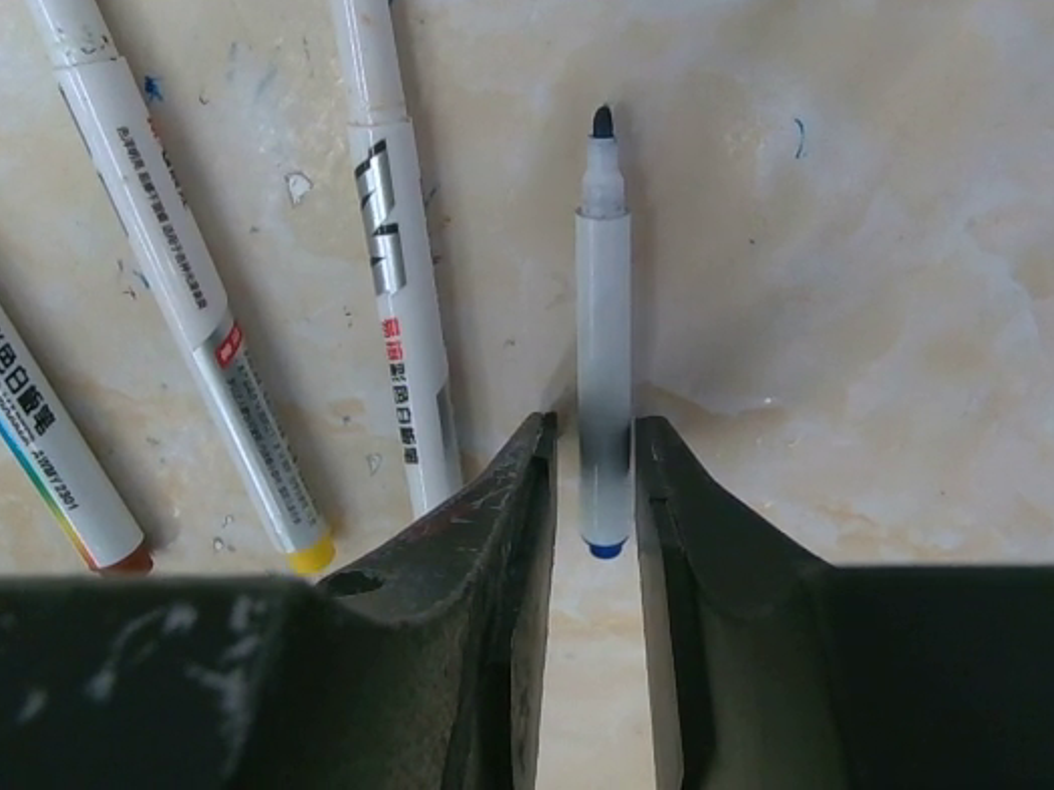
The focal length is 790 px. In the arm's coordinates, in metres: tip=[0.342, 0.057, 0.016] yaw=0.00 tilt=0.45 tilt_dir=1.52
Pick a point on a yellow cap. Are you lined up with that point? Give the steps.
Yellow cap: pixel (308, 559)
Where the gripper would land: (599, 421)
Gap right in the image ≈ -0.058 m
Gap up in the image ≈ -0.029 m
Image right, in the arm's axes = (cos(yaw), sin(yaw)) = (cos(0.00), sin(0.00)) = (1.000, 0.000)
Image up, in the arm's axes = (-sin(yaw), cos(yaw)) = (0.000, 1.000)
Move = gap right * image right + gap up * image up = -0.058 * (1.000, 0.000) + (-0.029) * (0.000, 1.000) = (-0.058, -0.029) m
Target = tip + move = (0.342, 0.057) + (-0.058, -0.029) = (0.284, 0.028) m
Length of the move = sqrt((-0.058)^2 + (-0.029)^2) = 0.065 m
Lined up (within 0.02 m)? 0.065 >= 0.02, so no
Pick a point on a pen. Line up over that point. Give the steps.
Pen: pixel (604, 262)
Where the gripper would land: (599, 421)
Gap right in the image ≈ 0.000 m
Gap up in the image ≈ 0.035 m
Image right, in the arm's axes = (cos(yaw), sin(yaw)) = (cos(0.00), sin(0.00)) = (1.000, 0.000)
Image up, in the arm's axes = (-sin(yaw), cos(yaw)) = (0.000, 1.000)
Move = gap right * image right + gap up * image up = 0.000 * (1.000, 0.000) + 0.035 * (0.000, 1.000) = (0.000, 0.035) m
Target = tip + move = (0.342, 0.057) + (0.000, 0.035) = (0.342, 0.092) m
Length of the move = sqrt(0.000^2 + 0.035^2) = 0.035 m
Already lined up (within 0.02 m)? 0.035 >= 0.02, so no
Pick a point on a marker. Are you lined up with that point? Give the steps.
Marker: pixel (93, 77)
Where the gripper would land: (599, 421)
Gap right in the image ≈ -0.075 m
Gap up in the image ≈ 0.064 m
Image right, in the arm's axes = (cos(yaw), sin(yaw)) = (cos(0.00), sin(0.00)) = (1.000, 0.000)
Image up, in the arm's axes = (-sin(yaw), cos(yaw)) = (0.000, 1.000)
Move = gap right * image right + gap up * image up = -0.075 * (1.000, 0.000) + 0.064 * (0.000, 1.000) = (-0.075, 0.064) m
Target = tip + move = (0.342, 0.057) + (-0.075, 0.064) = (0.267, 0.121) m
Length of the move = sqrt((-0.075)^2 + 0.064^2) = 0.099 m
Lined up (within 0.02 m)? 0.099 >= 0.02, so no
